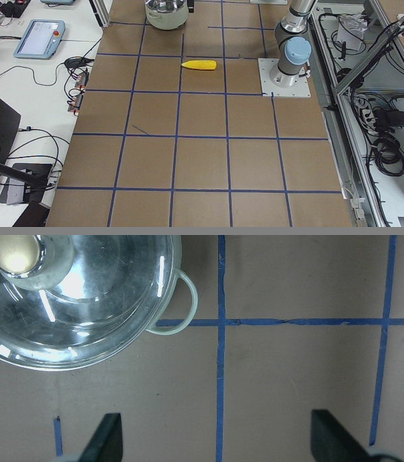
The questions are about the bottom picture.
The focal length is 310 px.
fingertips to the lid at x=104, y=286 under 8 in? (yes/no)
No.
